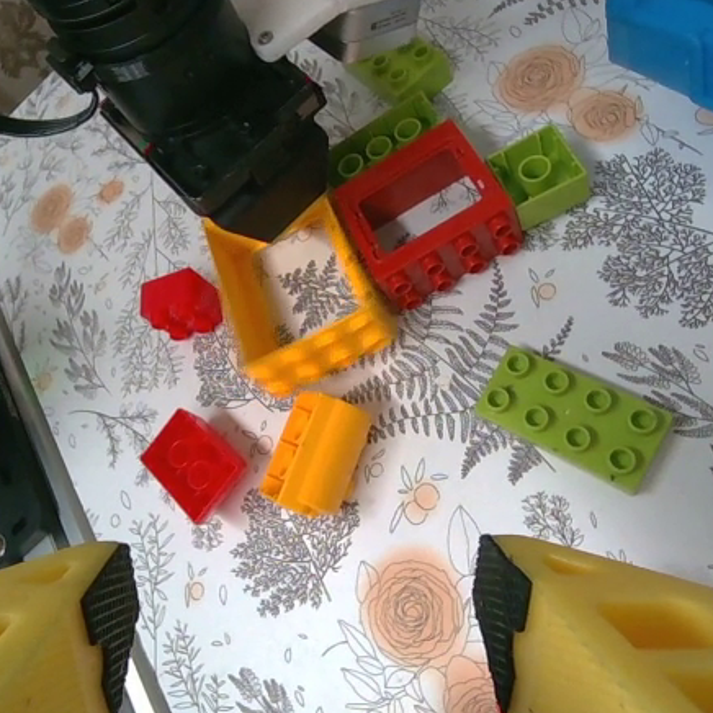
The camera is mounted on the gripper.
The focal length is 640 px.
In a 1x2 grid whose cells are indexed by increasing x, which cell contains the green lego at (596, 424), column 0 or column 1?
Column 1

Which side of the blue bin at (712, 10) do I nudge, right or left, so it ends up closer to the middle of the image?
Right

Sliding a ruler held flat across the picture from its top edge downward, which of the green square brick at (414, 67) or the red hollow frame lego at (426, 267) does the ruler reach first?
The green square brick

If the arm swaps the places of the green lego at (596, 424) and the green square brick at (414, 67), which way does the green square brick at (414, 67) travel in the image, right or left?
Right

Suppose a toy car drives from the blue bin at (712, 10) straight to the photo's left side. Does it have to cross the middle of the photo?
Yes

